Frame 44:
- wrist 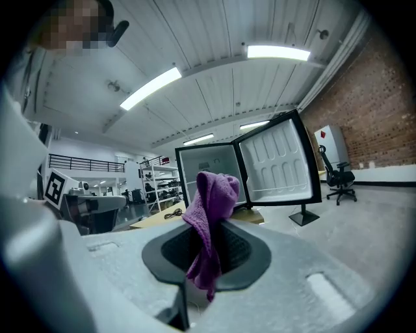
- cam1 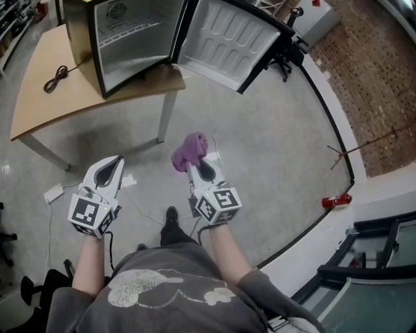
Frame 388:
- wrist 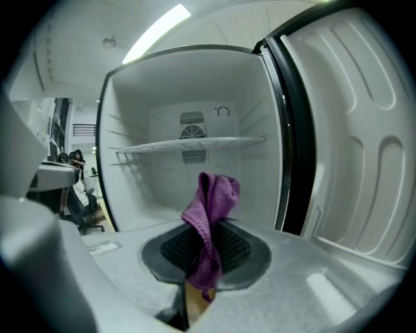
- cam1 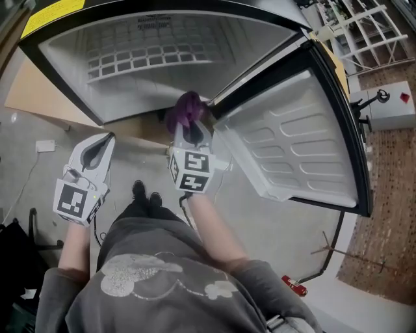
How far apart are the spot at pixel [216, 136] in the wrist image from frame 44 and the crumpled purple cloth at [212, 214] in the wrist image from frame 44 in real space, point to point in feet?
Somewhere around 13.9 ft.
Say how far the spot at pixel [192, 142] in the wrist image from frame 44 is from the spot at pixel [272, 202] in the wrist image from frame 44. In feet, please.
roughly 11.6 ft
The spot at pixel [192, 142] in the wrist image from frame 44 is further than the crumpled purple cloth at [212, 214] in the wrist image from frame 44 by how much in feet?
by 11.7 ft
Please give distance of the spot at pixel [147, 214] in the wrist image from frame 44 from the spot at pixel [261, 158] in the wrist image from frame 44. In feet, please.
Best guess: 12.0 ft.
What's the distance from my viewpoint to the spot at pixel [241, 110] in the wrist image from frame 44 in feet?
The camera is 9.0 ft from the spot at pixel [241, 110] in the wrist image from frame 44.
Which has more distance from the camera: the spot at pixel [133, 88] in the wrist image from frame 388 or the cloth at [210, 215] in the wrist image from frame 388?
That would be the spot at pixel [133, 88] in the wrist image from frame 388.
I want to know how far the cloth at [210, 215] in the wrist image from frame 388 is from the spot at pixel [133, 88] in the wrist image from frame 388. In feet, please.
They're about 1.2 ft apart.
